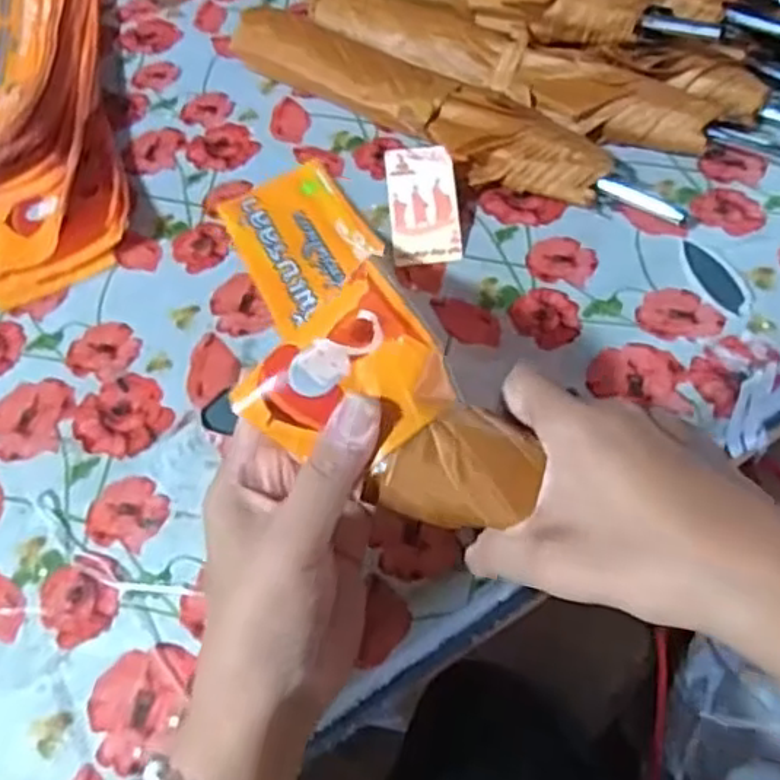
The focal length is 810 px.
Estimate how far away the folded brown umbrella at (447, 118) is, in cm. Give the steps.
Edges: (232, 32), (605, 193)
True size ≈ 26.6 cm
Size in the image = √((605 − 232)² + (193 − 32)²) = 406 px
Depth = focal length × true size ÷ size in the image = 810 × 26.6 ÷ 406 = 53.1 cm
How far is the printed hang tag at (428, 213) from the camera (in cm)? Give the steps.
Edges: (417, 145), (429, 264)
True size ≈ 7.1 cm
Size in the image = √((429 − 417)² + (264 − 145)²) = 120 px
Depth = focal length × true size ÷ size in the image = 810 × 7.1 ÷ 120 = 47.9 cm
